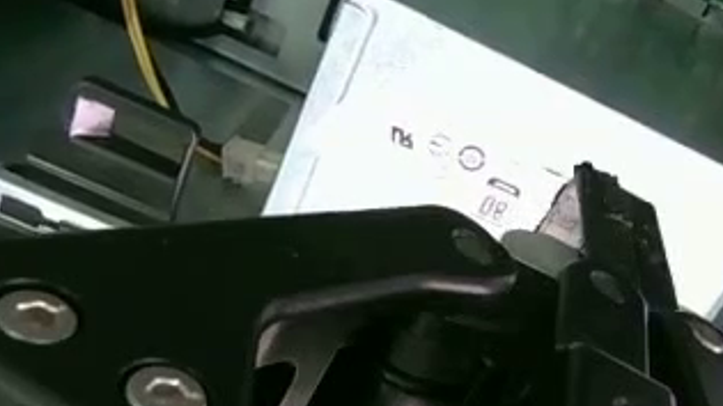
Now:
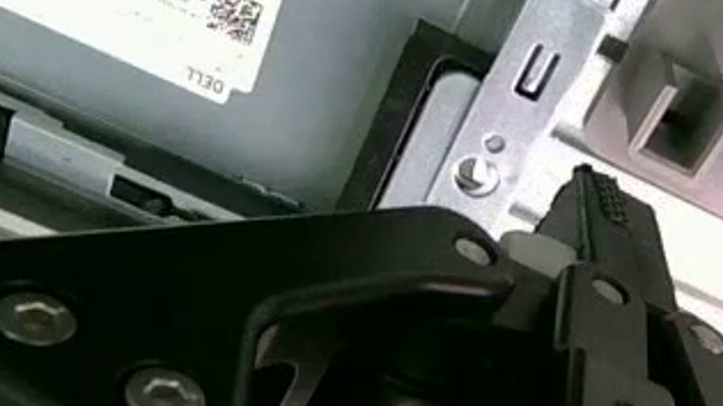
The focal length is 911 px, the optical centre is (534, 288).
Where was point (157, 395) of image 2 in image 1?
on the gripper
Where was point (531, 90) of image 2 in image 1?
out of view
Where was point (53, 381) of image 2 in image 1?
on the gripper
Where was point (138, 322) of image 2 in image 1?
on the gripper
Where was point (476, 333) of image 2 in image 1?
on the gripper
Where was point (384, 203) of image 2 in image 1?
out of view
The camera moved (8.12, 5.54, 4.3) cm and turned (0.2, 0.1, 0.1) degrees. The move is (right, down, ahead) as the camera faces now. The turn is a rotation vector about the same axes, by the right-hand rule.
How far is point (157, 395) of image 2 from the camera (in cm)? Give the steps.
Match in image 1: it moves with the camera, so can't triangulate
Depth by eye ≈ 7.4 cm
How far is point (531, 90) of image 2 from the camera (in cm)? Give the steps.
Match in image 1: out of view, so can't triangulate
Depth by eye ≈ 18.4 cm
